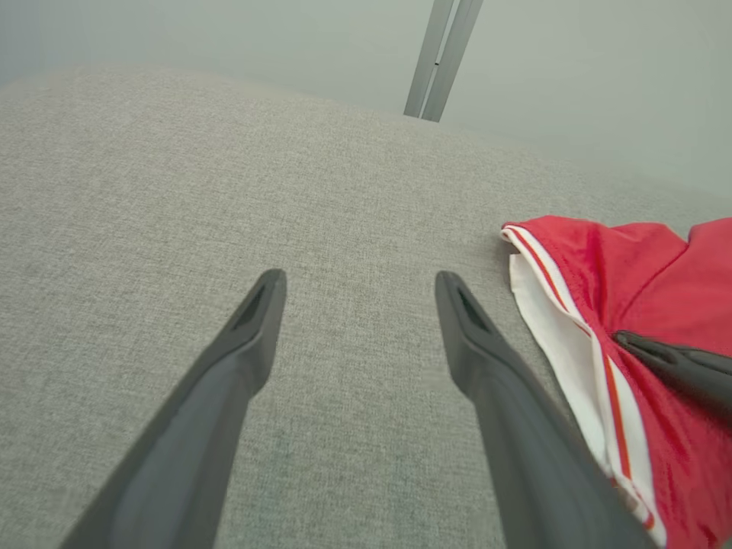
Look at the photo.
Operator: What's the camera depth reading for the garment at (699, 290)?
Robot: 23.3 cm
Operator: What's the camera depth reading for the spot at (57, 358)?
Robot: 15.0 cm
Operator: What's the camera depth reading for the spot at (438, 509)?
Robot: 14.8 cm
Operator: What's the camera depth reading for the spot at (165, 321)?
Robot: 17.0 cm
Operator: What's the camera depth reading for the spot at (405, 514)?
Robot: 14.5 cm
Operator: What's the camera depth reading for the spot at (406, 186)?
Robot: 28.6 cm
